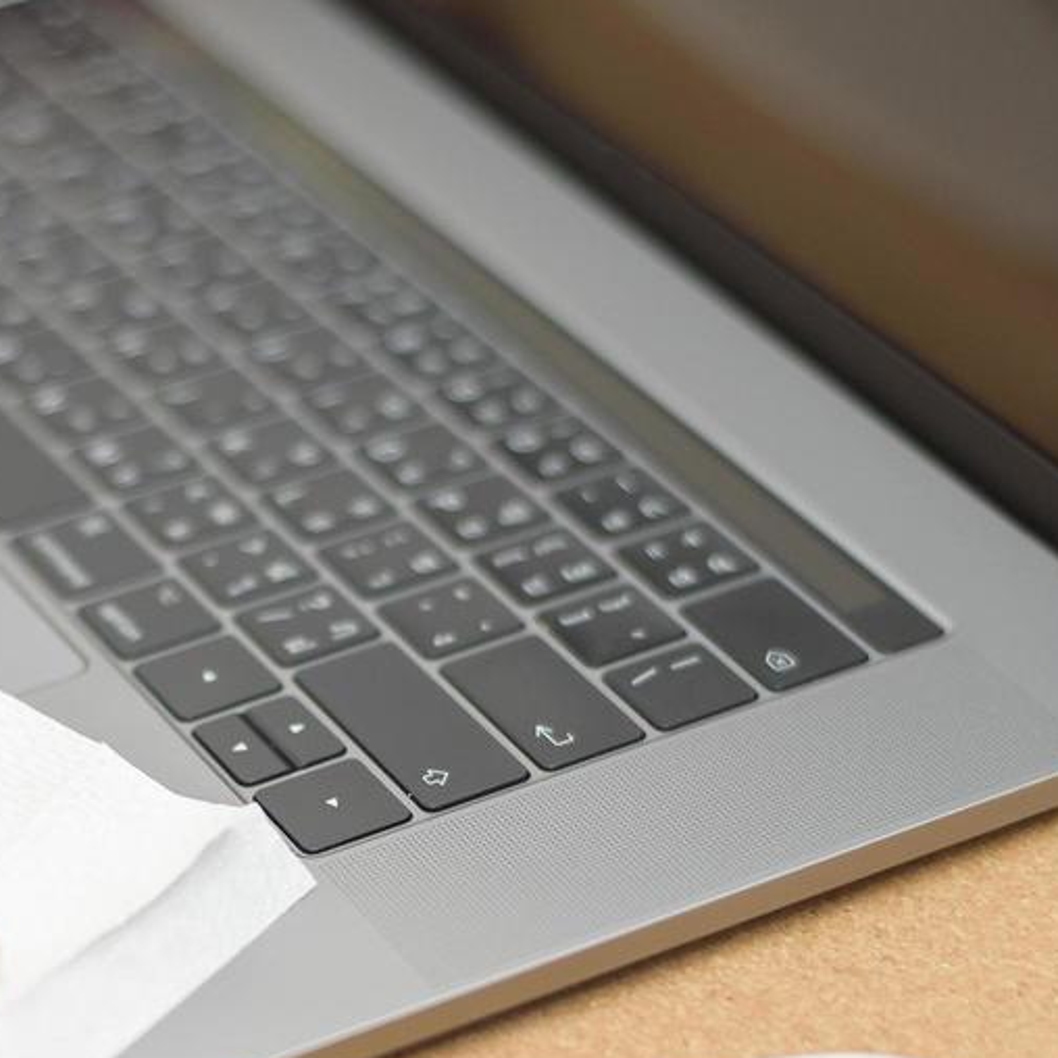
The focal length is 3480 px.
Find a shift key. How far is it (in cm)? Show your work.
Pixel: (411, 727)
Edges: (315, 663), (515, 786)
Apparent span = sqrt((515 - 315)^2 + (786 - 663)^2) = 235 px
Physical span ≈ 3.2 cm
Distance = focal length * physical span / apparent span = 3480 * 3.2 / 235 = 47.4 cm
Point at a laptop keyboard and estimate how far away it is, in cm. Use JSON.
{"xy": [242, 421], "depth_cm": 53.8}
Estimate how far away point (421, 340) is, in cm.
55.4
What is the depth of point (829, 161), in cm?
53.2
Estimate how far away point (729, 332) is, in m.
0.552
